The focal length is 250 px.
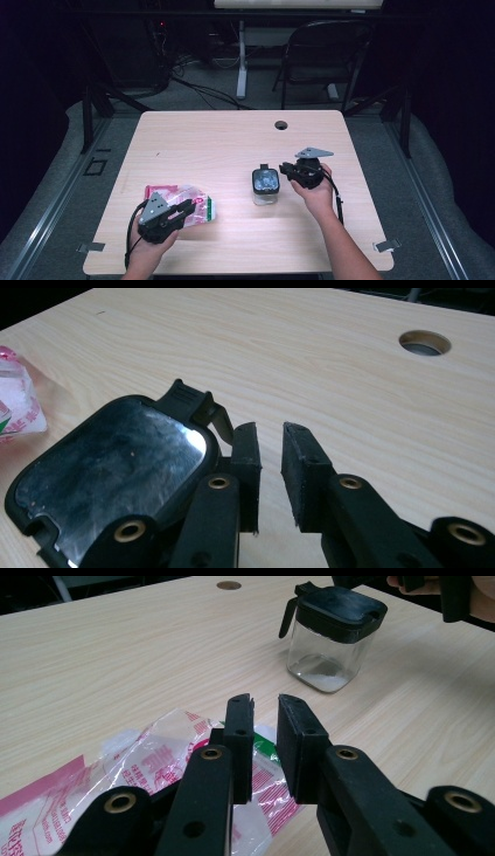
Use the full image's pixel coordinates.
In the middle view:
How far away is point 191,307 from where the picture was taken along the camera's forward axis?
15.15 inches

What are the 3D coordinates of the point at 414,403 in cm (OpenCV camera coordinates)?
(14.8, -2.2, 22.2)

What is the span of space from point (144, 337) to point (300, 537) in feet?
1.039

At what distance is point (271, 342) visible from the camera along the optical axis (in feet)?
0.995

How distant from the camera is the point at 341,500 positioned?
0.063 m

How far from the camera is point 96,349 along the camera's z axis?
13.33 inches

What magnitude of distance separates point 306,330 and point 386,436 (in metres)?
0.171

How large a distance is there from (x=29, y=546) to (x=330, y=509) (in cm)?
21.6

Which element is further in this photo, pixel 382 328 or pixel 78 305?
pixel 78 305

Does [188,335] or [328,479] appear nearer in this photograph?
[328,479]

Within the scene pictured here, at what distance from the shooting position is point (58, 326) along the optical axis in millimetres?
394

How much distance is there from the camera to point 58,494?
0.113m

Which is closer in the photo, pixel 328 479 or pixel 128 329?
pixel 328 479

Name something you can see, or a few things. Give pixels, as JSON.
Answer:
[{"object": "black hinged lid", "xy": [110, 476]}]

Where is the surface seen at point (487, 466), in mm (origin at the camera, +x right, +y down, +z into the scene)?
(171, 27, 179)

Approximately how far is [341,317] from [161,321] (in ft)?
0.815

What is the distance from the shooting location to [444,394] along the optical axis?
8.84 inches

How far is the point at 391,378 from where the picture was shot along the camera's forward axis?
24.4 centimetres
